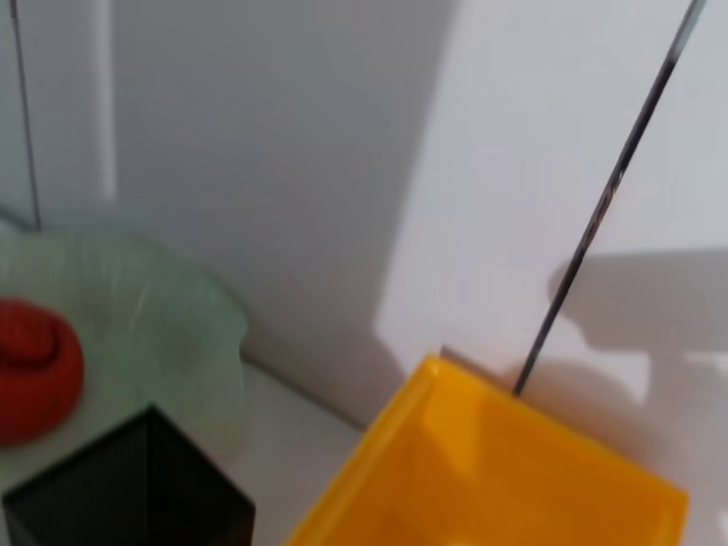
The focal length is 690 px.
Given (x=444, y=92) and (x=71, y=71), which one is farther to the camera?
(x=71, y=71)

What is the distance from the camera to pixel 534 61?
32.1 centimetres

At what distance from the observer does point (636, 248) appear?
33.9 cm

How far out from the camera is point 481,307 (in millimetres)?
398

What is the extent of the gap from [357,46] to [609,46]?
12.6 centimetres

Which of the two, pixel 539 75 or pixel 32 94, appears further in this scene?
pixel 32 94

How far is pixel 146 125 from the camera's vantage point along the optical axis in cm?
45.9

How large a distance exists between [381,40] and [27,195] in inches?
13.53

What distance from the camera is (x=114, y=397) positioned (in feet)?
1.477

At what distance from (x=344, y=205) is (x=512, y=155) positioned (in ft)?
0.363

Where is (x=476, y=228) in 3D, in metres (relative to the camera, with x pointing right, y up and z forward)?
(0.057, 0.025, 0.375)

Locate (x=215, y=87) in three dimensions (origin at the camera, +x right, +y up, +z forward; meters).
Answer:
(-0.094, 0.113, 0.418)

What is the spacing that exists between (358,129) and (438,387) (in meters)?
0.152

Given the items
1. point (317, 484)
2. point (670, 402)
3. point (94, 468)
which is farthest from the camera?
point (317, 484)

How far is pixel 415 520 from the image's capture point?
16.99 inches

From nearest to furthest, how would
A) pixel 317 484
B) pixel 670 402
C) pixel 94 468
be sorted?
1. pixel 94 468
2. pixel 670 402
3. pixel 317 484

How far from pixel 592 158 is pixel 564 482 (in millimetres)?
174

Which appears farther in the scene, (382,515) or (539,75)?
(382,515)

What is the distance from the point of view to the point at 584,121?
0.322 meters

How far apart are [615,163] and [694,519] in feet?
0.710

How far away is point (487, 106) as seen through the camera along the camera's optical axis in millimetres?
341

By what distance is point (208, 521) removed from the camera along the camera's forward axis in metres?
0.330

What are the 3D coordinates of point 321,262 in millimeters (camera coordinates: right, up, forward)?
(-32, 8, 441)
